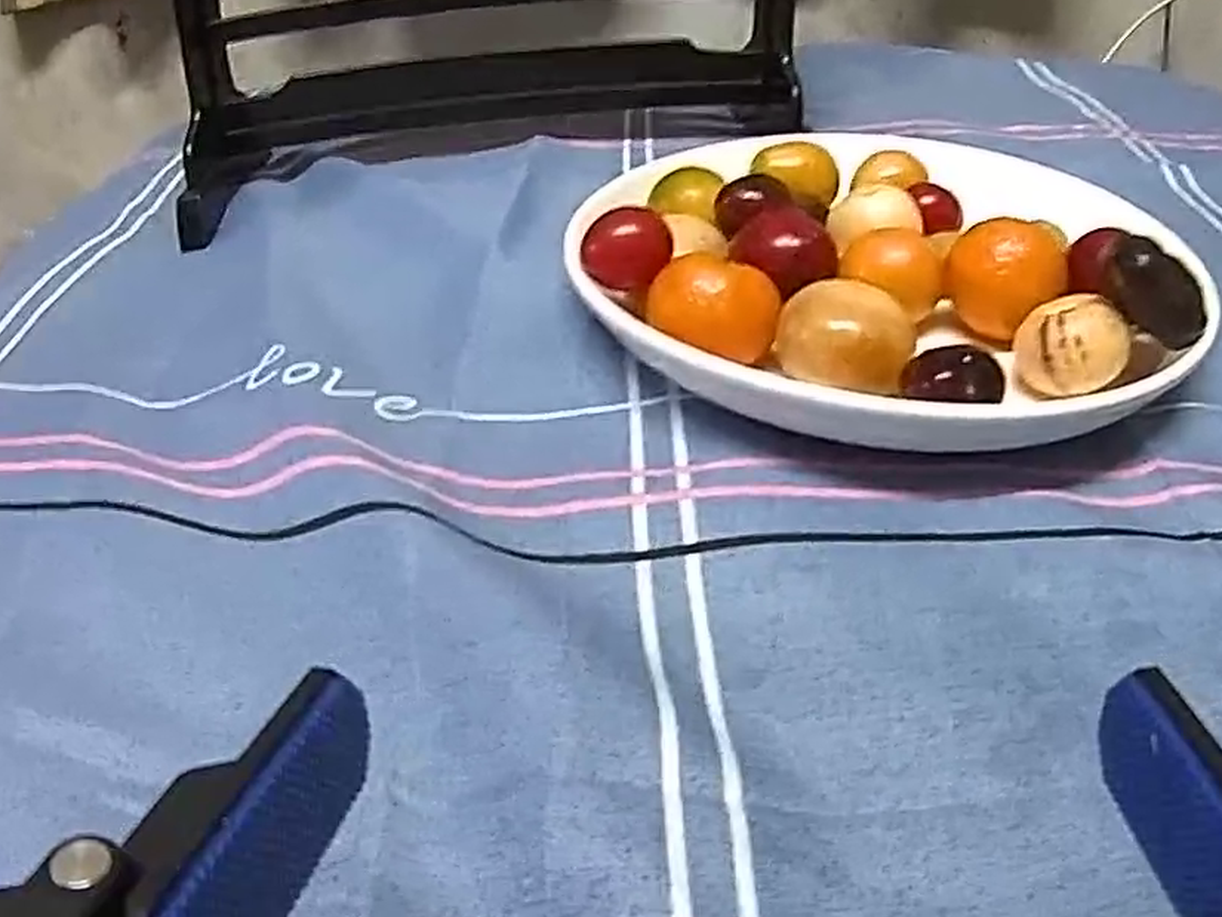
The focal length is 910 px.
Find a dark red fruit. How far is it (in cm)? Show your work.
Location: (627, 246)
Endpoints: (593, 281), (659, 215)
Apparent size = sqrt((659 - 593)**2 + (281 - 215)**2) = 93 px
True size ~ 3.2 cm
Distance = focal length * true size / apparent size = 910 * 3.2 / 93 = 31.3 cm
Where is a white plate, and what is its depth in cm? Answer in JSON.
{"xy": [997, 185], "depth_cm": 42.1}
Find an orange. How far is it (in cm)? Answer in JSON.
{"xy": [1006, 265], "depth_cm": 30.9}
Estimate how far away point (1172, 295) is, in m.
0.272
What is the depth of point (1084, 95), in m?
0.585
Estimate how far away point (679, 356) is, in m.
0.265
